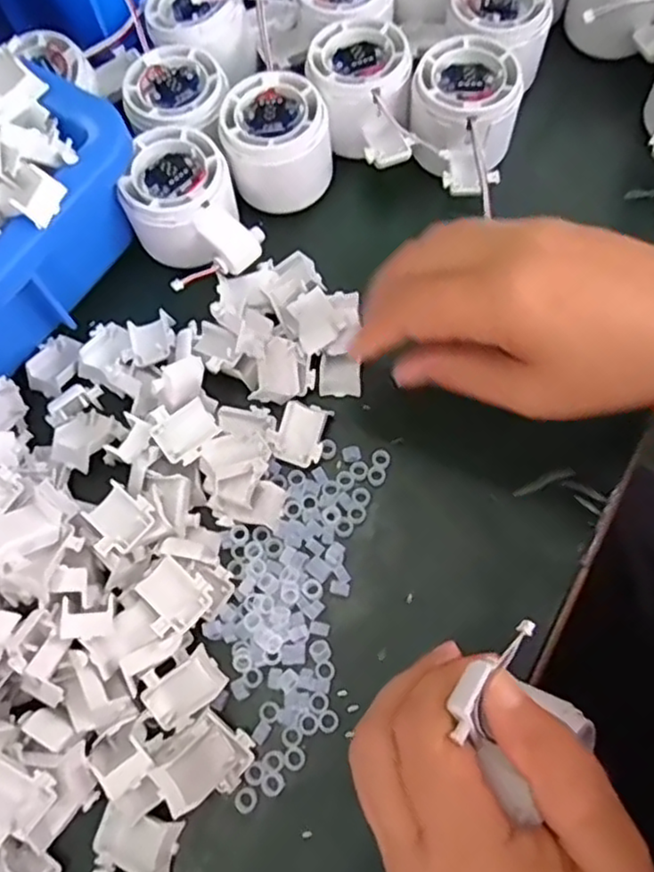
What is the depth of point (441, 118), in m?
0.347
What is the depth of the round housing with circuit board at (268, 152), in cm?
37.0
